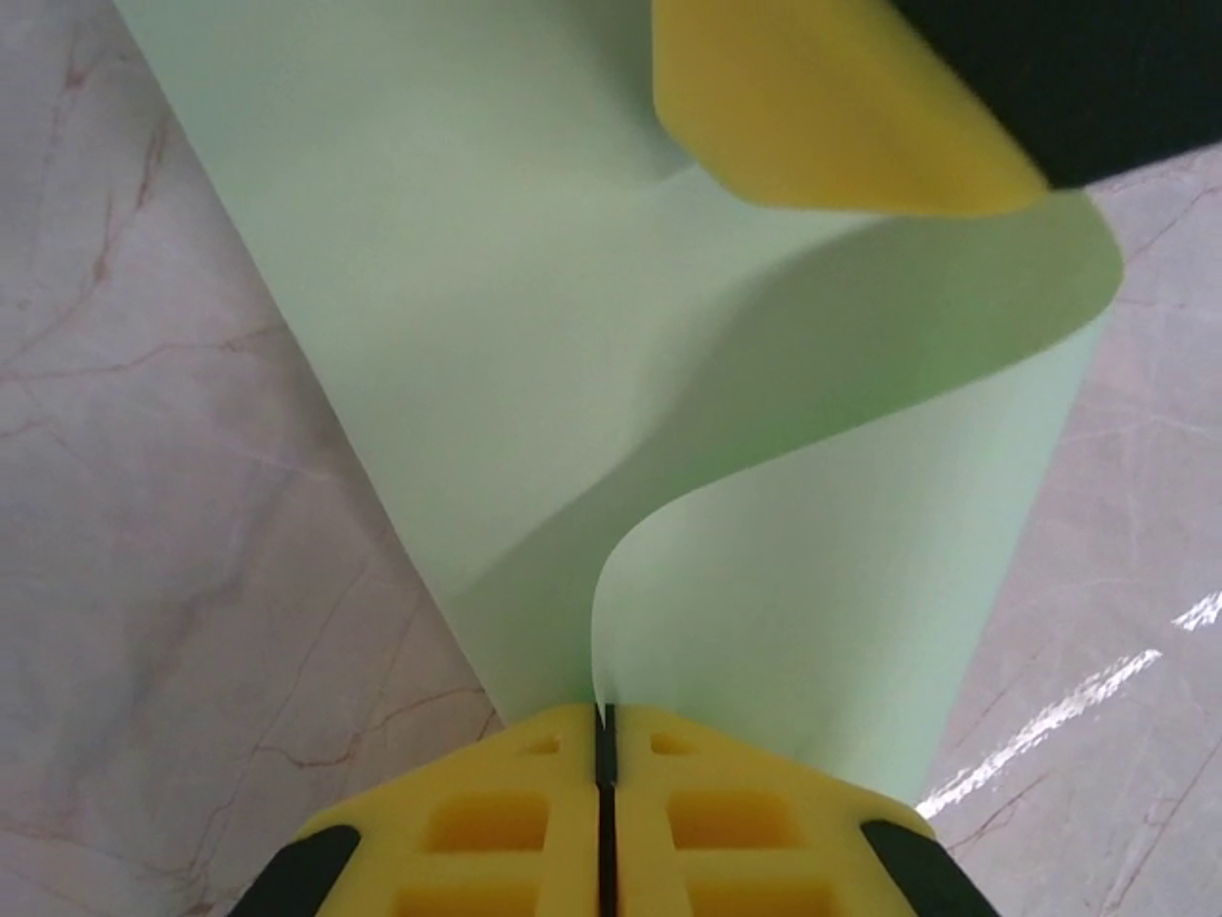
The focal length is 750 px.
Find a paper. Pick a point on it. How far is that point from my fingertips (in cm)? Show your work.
Where the fingertips would meet: at (606, 744), depth ~ 9.3 cm
Paper: at (587, 362), depth ~ 8.9 cm
Forward = object depth - fingertip depth = 8.9 - 9.3 = -0.4 cm
Right of the fingertips ~ -0.2 cm
Down from the fingertips ~ -4.7 cm
Total distance = sqrt(forward**2 + right**2 + down**2) = sqrt((-0.4)**2 + (-0.2)**2 + (-4.7)**2) = 4.7 cm
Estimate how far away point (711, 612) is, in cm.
9.7
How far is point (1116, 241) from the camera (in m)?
0.111
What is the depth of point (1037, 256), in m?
0.107
